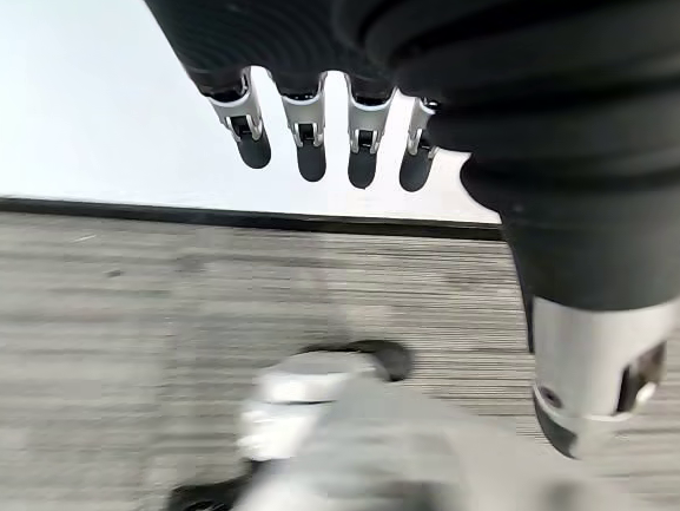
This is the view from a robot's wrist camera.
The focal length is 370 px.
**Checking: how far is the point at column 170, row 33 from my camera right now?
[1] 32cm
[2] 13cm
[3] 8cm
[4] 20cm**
3

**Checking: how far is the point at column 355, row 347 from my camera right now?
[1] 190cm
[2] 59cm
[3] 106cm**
2

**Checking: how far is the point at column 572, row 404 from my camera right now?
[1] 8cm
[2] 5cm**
1

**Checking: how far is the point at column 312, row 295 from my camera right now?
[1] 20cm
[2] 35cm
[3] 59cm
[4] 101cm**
3

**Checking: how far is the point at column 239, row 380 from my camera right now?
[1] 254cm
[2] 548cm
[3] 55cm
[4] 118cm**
3

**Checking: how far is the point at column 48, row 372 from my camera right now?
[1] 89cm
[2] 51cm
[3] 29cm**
2

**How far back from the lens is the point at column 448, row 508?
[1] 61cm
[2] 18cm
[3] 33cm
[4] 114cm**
2

